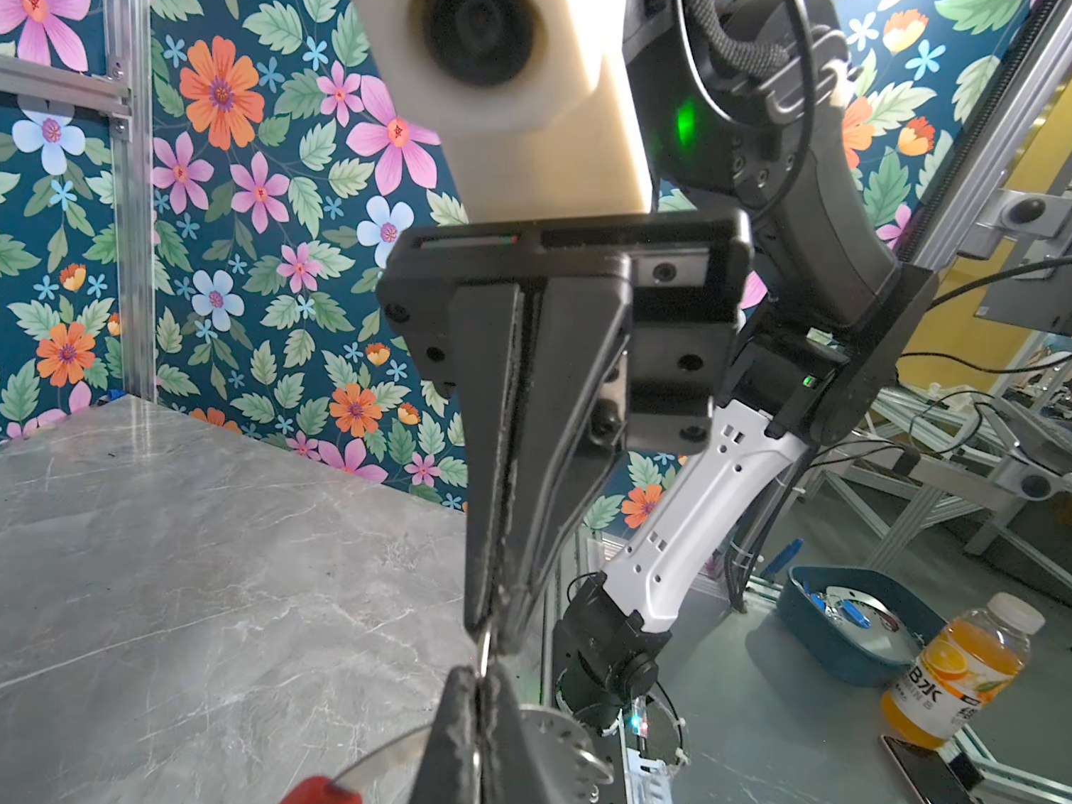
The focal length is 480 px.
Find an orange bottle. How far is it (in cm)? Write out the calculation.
Pixel: (975, 657)
Opposite edges: (899, 733), (1028, 604)
Apparent span = √((1028 - 899)² + (733 - 604)²) = 182 px
Actual span ≈ 19.8 cm
Depth = focal length × actual span / apparent span = 480 × 19.8 / 182 = 52.2 cm
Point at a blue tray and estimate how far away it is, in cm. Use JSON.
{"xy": [857, 666], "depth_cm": 61.9}
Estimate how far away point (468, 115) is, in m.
0.090
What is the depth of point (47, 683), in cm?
39.0
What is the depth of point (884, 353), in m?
0.333
